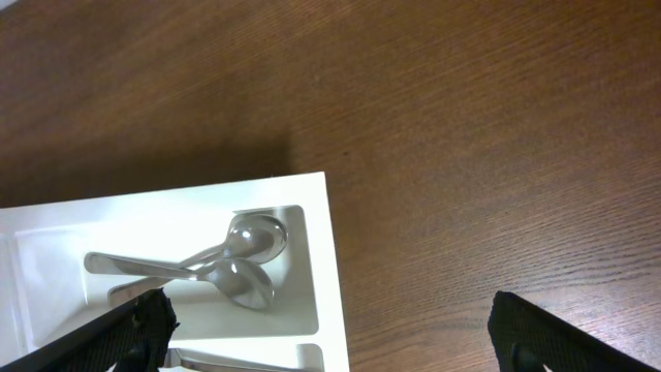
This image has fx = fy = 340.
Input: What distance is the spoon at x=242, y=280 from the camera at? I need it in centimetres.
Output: 27.5 centimeters
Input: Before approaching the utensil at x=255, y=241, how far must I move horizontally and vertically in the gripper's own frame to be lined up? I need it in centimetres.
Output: 5.9 centimeters to the left, then 8.2 centimeters down
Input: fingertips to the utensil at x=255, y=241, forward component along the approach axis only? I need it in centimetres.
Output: 15.4 centimeters
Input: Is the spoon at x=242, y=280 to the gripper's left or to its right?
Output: left
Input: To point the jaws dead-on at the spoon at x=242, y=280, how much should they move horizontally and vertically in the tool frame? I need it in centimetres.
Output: 7.1 centimeters to the left, then 11.5 centimeters down
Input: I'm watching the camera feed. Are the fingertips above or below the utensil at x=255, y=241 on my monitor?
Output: below
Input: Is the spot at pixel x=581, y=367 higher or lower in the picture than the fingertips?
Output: lower
